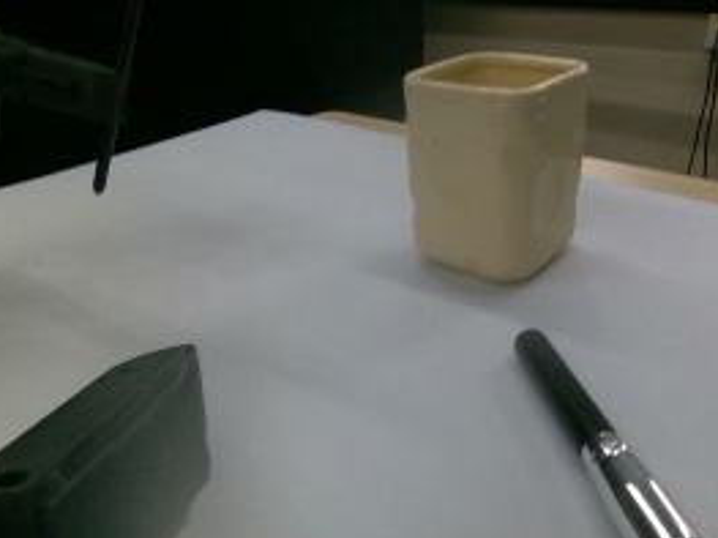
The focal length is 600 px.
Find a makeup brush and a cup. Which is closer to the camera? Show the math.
Makeup brush: at (618, 479), depth ≈ 20.1 cm
Cup: at (495, 165), depth ≈ 29.6 cm
Depths: 20.1 < 29.6
Closer to the camera: makeup brush
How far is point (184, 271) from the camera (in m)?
0.376
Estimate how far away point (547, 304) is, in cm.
32.3
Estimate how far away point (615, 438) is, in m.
0.215
